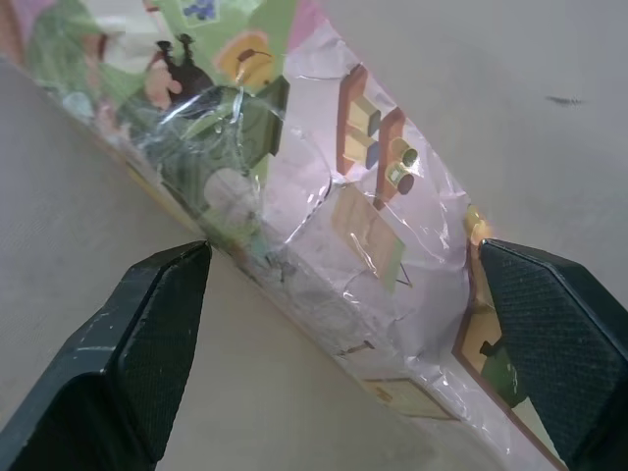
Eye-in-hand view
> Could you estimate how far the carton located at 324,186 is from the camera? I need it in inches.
3.2 in
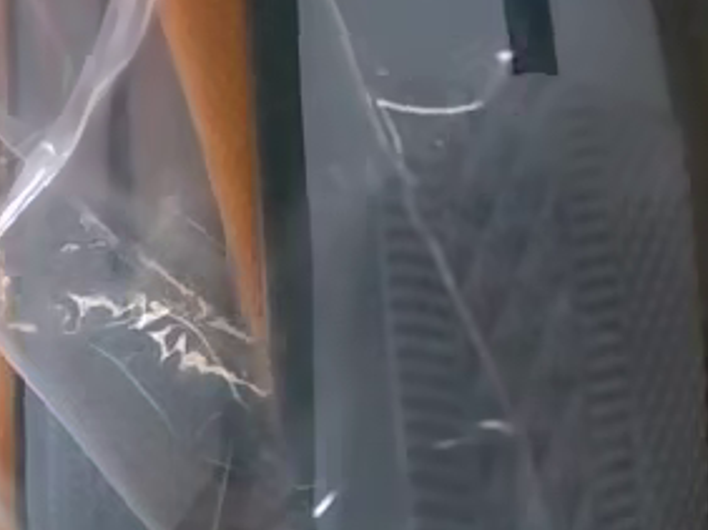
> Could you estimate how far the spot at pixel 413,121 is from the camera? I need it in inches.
2.6 in
